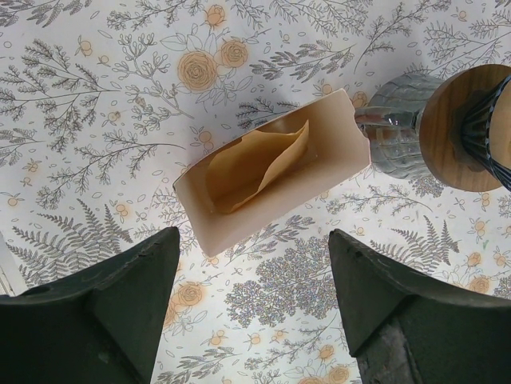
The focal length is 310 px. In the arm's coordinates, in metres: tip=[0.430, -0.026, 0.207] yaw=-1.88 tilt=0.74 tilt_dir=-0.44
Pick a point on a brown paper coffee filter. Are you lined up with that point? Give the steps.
Brown paper coffee filter: pixel (247, 166)
Going straight down, the gripper lands at: (233, 190)
Gap right in the picture ≈ 0.013 m
Gap up in the picture ≈ 0.026 m
Picture right, in the arm's axes = (cos(yaw), sin(yaw)) = (cos(-1.88), sin(-1.88)) = (-0.304, -0.953)
Picture up, in the arm's axes = (-sin(yaw), cos(yaw)) = (0.953, -0.304)
Move = gap right × picture right + gap up × picture up = 0.013 × (-0.304, -0.953) + 0.026 × (0.953, -0.304) = (0.021, -0.020) m
New position = tip + move = (0.430, -0.026) + (0.021, -0.020) = (0.451, -0.046) m
Length of the move = √(0.021² + (-0.020)²) = 0.029 m
Lined up (within 0.02 m)? 0.029 ≥ 0.02, so no
